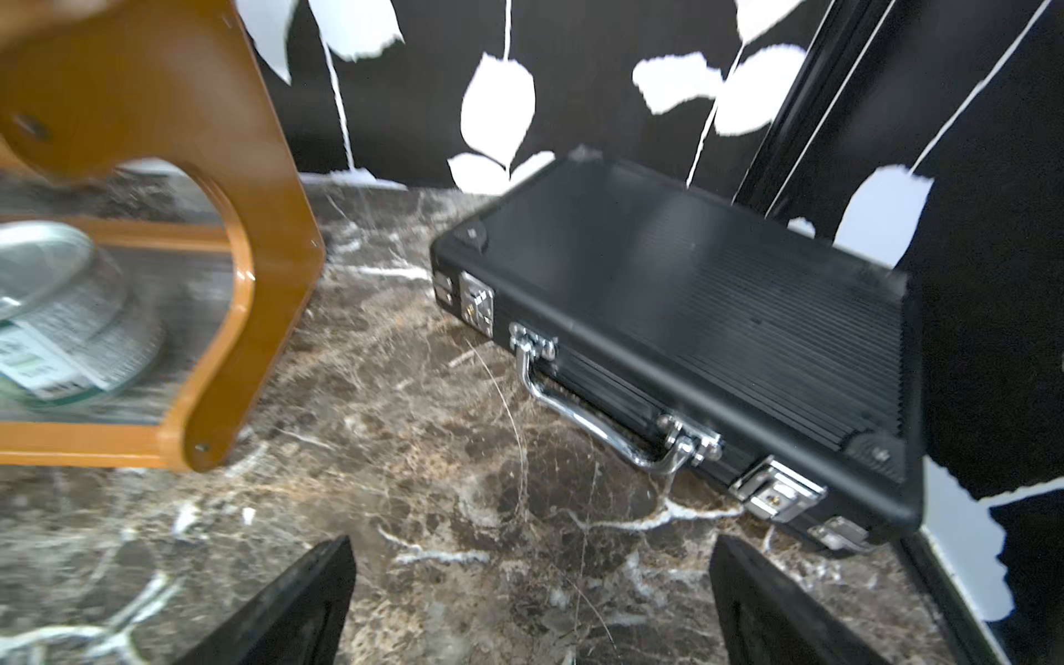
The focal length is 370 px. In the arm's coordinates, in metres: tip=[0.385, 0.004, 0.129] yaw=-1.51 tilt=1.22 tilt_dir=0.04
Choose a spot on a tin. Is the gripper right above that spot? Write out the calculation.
Tin: pixel (97, 326)
Spot straight below the gripper: (513, 629)
Gap right in the image ~ -0.225 m
Gap up in the image ~ 0.109 m
Image right, in the arm's axes = (cos(yaw), sin(yaw)) = (cos(-1.51), sin(-1.51)) = (0.061, -0.998)
Image up, in the arm's axes = (-sin(yaw), cos(yaw)) = (0.998, 0.061)
Move = gap right * image right + gap up * image up = -0.225 * (0.061, -0.998) + 0.109 * (0.998, 0.061) = (0.095, 0.231) m
New position = tip + move = (0.385, 0.004) + (0.095, 0.231) = (0.480, 0.235) m
Distance to move = sqrt(0.095**2 + 0.231**2) = 0.250 m
Lined up (within 0.02 m)? 0.250 >= 0.02, so no
